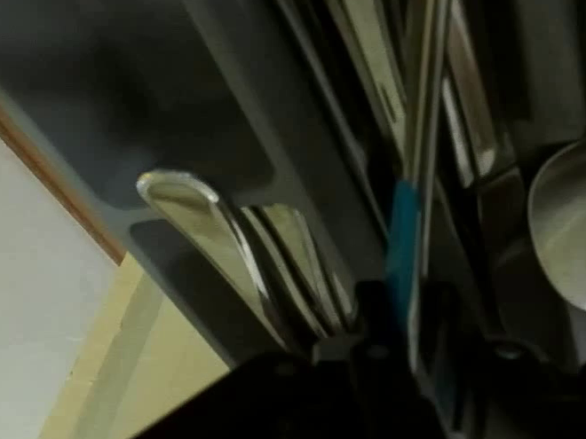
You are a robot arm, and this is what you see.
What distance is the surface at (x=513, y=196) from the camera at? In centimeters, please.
19.5 centimeters

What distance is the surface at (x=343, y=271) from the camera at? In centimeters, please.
19.8 centimeters

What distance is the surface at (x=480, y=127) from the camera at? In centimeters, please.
17.2 centimeters

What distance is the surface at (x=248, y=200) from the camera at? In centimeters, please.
18.1 centimeters

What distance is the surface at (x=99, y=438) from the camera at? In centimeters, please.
58.5 centimeters

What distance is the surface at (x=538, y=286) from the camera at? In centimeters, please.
22.5 centimeters

